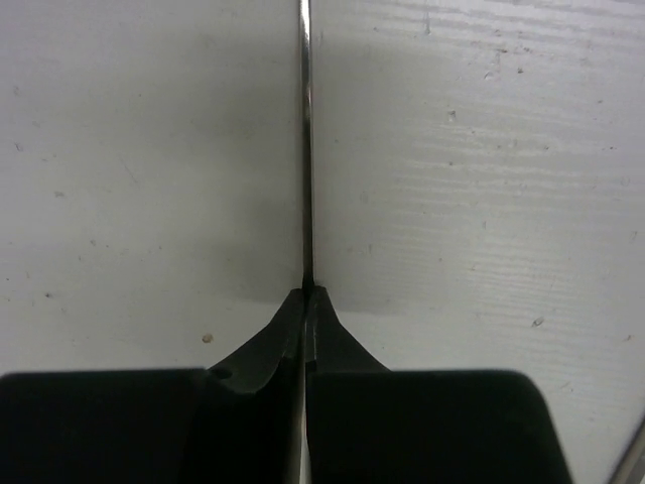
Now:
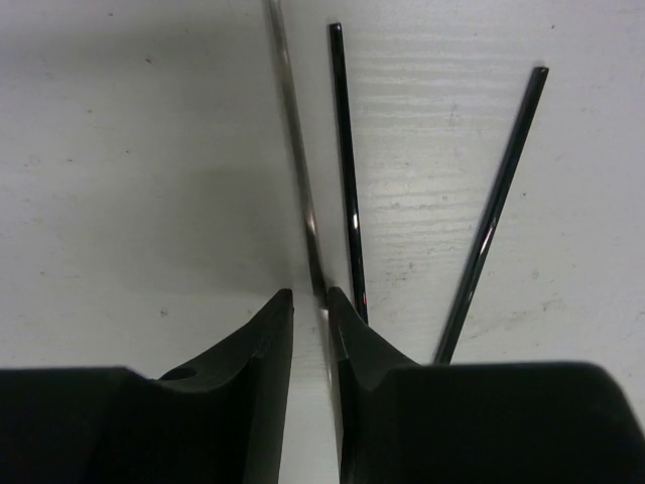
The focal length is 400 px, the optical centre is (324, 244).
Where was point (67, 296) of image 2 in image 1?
[444, 291]
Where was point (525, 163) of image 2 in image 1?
out of view
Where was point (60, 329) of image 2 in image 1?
[415, 324]
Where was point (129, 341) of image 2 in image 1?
[475, 350]
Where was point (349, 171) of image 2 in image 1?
moved
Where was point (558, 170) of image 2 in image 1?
out of view
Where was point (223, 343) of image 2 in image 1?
on the gripper
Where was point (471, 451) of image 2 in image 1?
on the gripper
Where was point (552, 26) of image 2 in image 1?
out of view
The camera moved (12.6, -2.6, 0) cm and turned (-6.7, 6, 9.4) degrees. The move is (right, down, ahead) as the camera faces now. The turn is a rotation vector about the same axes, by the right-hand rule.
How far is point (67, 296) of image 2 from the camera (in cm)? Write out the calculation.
Same point in image 1: (444, 291)
Lens distortion: small
With the camera's turn undone = (444, 291) rotated by (6.7, -6, -9.4) degrees = (401, 227)
Disparity in x = 401 - 67 = 334 px
Pixels from centre = 401 - 324 = 77 px
Depth = (focal length × move right - pixels from centre × move ahead) / disparity = (400 × 12.6 - 77 × 0) / 334 = (5040 - 0) / 334 = 5040 / 334 = 15.1 cm
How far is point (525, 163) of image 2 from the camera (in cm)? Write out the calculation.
Same point in image 1: out of view, so can't triangulate
Depth ≈ 13.1 cm
